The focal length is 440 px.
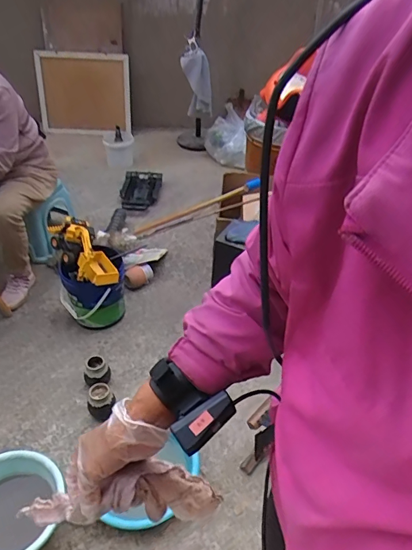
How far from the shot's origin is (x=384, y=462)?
21.9 cm

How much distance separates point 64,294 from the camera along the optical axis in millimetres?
1853

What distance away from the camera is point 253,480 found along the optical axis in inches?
54.17

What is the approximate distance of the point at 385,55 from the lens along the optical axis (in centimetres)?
18.6

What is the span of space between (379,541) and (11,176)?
202.2cm

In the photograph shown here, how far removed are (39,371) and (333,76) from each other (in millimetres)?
1748

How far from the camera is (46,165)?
7.094 feet

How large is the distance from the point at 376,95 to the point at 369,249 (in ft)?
0.219

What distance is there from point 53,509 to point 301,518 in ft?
1.494

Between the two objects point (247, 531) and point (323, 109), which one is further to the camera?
point (247, 531)

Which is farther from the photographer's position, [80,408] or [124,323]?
[124,323]

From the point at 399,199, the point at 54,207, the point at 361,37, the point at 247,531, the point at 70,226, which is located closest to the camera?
the point at 399,199

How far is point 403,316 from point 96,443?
0.370m

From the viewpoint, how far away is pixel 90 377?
157.0cm

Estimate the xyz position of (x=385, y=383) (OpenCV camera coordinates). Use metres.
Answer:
(0.085, 0.051, 0.209)

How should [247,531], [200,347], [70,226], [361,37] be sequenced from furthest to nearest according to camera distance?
[70,226] > [247,531] > [200,347] > [361,37]

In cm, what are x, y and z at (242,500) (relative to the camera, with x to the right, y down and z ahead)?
(11.2, 69.4, 135.5)

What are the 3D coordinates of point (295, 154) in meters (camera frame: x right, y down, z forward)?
(0.047, -0.064, 0.233)

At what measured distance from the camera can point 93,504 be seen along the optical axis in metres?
0.468

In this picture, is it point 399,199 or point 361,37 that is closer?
point 399,199

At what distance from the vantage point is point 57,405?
5.294ft

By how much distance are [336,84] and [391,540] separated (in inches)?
8.99

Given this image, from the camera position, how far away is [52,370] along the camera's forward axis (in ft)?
5.696
